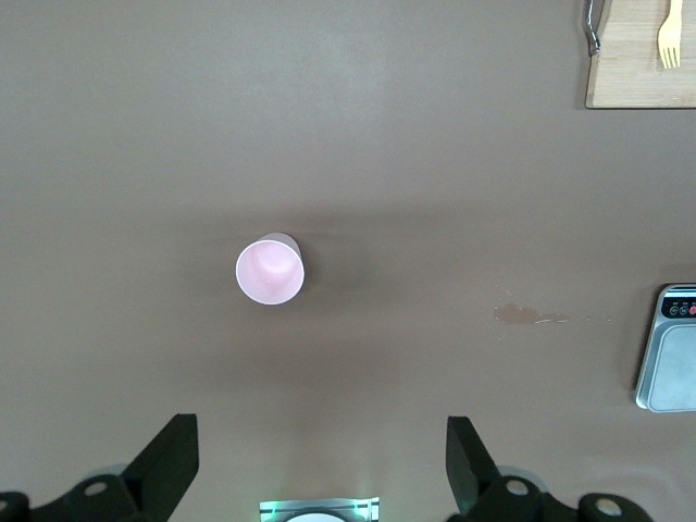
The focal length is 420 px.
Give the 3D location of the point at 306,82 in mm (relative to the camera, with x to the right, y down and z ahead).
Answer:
(-53, -215, 490)

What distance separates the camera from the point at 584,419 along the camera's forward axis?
0.667m

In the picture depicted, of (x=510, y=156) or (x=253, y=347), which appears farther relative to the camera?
(x=253, y=347)

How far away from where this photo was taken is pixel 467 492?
0.122 meters

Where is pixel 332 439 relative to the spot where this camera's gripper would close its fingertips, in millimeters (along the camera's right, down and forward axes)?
(-19, 206, 482)

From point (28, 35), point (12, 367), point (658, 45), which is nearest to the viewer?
point (28, 35)

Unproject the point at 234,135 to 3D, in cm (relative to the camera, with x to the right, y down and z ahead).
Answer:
(-14.0, -15.6, 50.3)

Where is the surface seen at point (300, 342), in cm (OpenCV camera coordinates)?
(-7.1, 10.7, 59.3)

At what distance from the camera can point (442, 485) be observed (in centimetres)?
68.9

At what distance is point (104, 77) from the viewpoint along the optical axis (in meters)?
0.474

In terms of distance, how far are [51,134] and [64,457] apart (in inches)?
18.40

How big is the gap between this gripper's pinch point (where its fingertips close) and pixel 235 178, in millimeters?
415

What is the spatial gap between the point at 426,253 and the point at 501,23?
0.942 ft

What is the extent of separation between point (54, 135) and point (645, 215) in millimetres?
757

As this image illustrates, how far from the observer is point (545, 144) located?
531mm

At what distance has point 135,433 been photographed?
0.620 meters

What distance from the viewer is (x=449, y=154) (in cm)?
52.7

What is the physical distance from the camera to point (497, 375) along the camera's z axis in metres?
0.631

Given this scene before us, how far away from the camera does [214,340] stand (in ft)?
1.914

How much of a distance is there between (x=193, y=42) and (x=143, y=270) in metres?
0.283

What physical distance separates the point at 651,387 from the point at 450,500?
361 mm

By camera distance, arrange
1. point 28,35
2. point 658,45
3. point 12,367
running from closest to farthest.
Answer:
point 28,35 < point 658,45 < point 12,367

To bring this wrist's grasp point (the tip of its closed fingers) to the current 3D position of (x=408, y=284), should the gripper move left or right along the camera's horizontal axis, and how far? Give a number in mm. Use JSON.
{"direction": "right", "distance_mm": 88}

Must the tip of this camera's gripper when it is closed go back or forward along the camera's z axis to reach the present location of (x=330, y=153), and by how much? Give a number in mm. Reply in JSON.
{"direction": "forward", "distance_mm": 353}

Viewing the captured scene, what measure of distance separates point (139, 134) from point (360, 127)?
26.2cm

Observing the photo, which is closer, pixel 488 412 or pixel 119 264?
pixel 119 264
